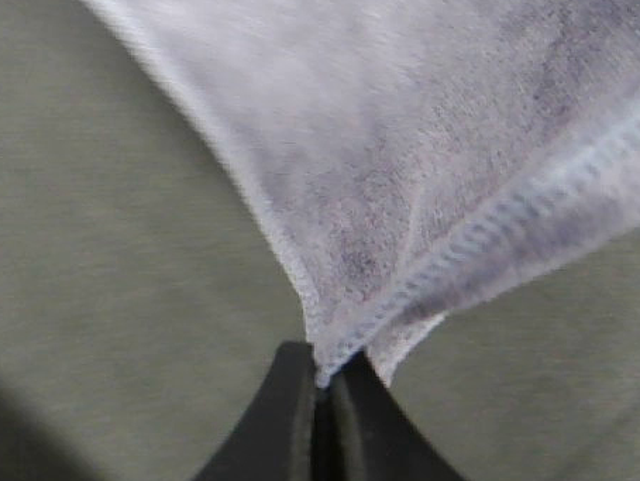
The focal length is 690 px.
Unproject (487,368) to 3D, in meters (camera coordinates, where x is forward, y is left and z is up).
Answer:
(0.221, -0.052, -0.040)

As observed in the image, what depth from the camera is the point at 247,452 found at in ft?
0.273

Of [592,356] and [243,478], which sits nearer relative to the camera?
[243,478]

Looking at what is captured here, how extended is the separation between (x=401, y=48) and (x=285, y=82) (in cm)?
3.6

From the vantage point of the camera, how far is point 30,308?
245 millimetres

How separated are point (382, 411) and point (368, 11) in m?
0.143

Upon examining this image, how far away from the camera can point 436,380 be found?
22.5cm

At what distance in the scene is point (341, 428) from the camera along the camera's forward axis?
90 millimetres

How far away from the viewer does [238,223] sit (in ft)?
0.740

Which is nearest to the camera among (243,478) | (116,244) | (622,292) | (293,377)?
(243,478)

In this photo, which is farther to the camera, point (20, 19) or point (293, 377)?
point (20, 19)

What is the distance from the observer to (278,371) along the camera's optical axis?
0.343 ft

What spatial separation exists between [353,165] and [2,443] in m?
0.166

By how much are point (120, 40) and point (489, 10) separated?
11.4cm

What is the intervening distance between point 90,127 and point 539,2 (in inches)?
5.65

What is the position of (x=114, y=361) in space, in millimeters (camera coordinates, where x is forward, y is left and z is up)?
(244, 71, -42)

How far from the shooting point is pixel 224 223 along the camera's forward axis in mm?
226

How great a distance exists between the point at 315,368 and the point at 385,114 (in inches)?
4.65

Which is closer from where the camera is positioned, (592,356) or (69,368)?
(592,356)

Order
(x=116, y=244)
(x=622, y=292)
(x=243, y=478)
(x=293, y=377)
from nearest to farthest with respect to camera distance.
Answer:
(x=243, y=478) < (x=293, y=377) < (x=622, y=292) < (x=116, y=244)

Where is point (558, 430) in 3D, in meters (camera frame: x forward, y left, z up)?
(0.222, -0.075, -0.059)

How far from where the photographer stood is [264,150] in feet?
0.711

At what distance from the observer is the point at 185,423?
0.803 ft
